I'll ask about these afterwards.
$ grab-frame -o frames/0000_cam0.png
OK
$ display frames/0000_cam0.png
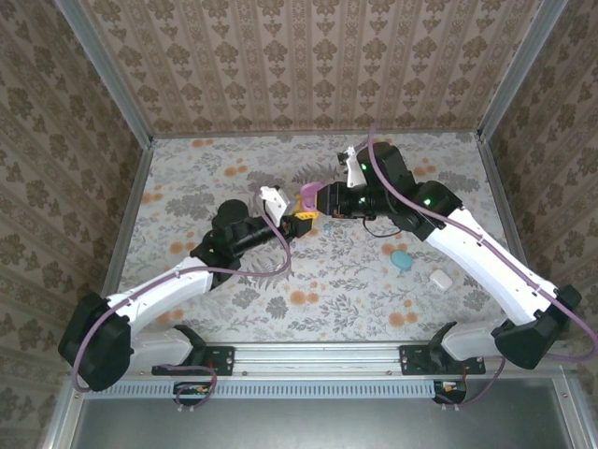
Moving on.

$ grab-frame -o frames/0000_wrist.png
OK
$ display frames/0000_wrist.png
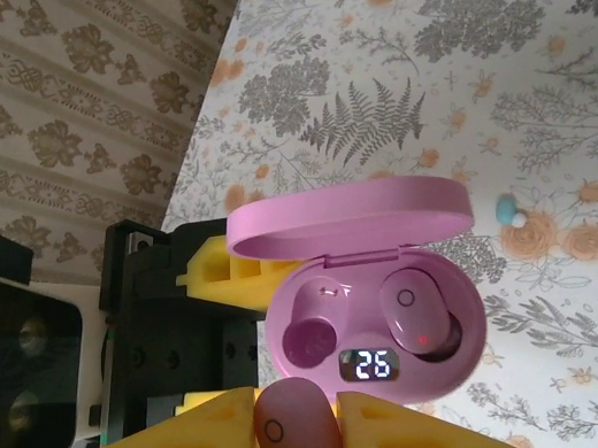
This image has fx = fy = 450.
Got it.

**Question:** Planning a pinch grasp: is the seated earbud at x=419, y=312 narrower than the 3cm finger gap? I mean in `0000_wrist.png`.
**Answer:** Yes

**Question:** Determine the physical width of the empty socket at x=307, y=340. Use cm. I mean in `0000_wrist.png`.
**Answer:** Around 1.5cm

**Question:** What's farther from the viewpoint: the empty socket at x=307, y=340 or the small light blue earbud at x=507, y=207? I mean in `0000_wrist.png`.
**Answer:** The small light blue earbud

